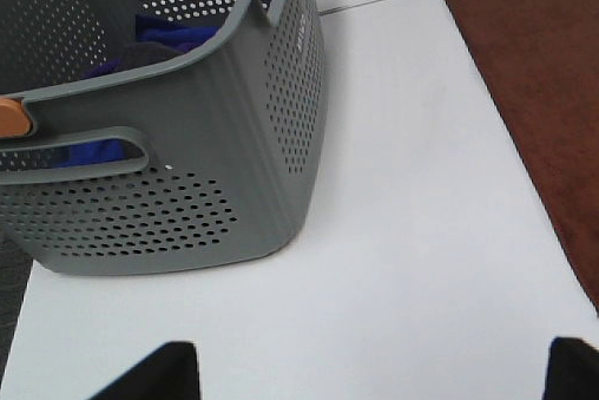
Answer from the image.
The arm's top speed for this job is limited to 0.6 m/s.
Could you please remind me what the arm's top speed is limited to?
0.6 m/s
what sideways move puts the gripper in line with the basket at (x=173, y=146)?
left 12.1 cm
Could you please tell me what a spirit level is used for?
A spirit level is used to check whether a surface is perfectly horizontal or vertical.
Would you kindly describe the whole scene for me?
A gray plastic basket with some blue and dark fabric inside sits on a plain white surface. A reddish-brown area runs along the right side, and dark shapes, probably the gripper's fingers, show at the bottom edge.
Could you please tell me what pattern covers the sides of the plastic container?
Its sides are covered with rows of small oval holes.
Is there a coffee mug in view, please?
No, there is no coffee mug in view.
